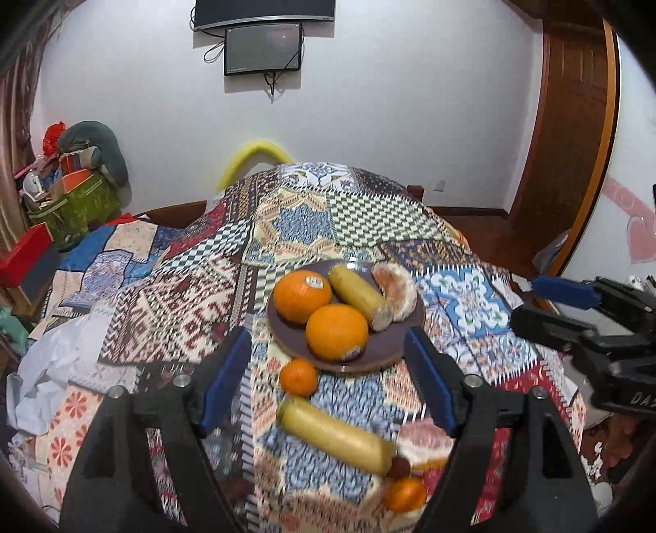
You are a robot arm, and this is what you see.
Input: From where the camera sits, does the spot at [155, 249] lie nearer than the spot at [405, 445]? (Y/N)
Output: N.
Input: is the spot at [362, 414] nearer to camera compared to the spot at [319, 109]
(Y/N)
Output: Y.
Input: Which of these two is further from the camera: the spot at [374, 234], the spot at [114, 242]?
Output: The spot at [114, 242].
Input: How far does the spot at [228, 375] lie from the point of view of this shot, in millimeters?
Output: About 81 millimetres.
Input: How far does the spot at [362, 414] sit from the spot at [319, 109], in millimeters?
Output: About 1428 millimetres.
